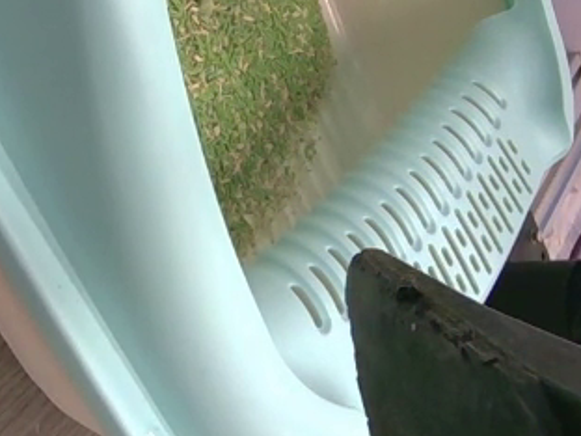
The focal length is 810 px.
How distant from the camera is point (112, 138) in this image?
0.180m

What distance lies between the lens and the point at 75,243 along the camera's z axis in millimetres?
195

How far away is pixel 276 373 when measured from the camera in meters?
0.224

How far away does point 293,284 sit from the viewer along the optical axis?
271mm

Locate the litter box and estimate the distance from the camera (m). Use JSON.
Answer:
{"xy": [43, 120], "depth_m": 0.180}

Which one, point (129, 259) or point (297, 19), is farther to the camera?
point (297, 19)

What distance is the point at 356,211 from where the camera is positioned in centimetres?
30.8

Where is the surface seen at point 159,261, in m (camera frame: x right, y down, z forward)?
(-0.032, 0.011, 0.196)

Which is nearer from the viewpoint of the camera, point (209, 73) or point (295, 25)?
point (209, 73)

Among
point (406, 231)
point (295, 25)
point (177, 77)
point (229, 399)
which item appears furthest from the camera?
point (295, 25)

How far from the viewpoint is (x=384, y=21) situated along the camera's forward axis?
1.492 ft

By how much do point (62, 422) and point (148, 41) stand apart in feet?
0.616

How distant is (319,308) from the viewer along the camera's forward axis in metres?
0.271

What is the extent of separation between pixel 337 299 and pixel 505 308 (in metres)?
0.272

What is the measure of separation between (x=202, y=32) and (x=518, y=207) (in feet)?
0.532

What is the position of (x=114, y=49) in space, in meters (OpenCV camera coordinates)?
(-0.038, -0.037, 0.170)

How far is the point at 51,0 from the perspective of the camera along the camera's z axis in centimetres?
16.5

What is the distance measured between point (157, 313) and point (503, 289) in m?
0.366
